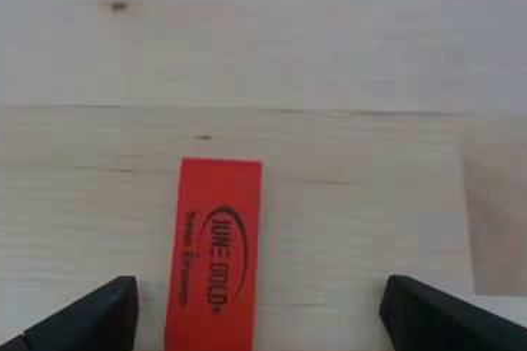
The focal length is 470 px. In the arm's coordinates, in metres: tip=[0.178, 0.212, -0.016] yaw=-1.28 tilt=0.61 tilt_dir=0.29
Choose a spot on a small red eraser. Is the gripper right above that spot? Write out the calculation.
Small red eraser: pixel (215, 264)
Going straight down, the gripper lands at: (258, 303)
Offset right in the picture ≈ -0.010 m
Offset up in the picture ≈ 0.008 m
Picture right, in the arm's axes = (cos(yaw), sin(yaw)) = (cos(-1.28), sin(-1.28)) = (0.287, -0.958)
Picture up, in the arm's axes = (-sin(yaw), cos(yaw)) = (0.958, 0.287)
Move = offset right × picture right + offset up × picture up = -0.010 × (0.287, -0.958) + 0.008 × (0.958, 0.287) = (0.005, 0.012) m
Target = tip + move = (0.178, 0.212) + (0.005, 0.012) = (0.183, 0.224) m
Length of the move = √(0.005² + 0.012²) = 0.013 m
Lined up (within 0.02 m)? 0.013 < 0.02, so yes
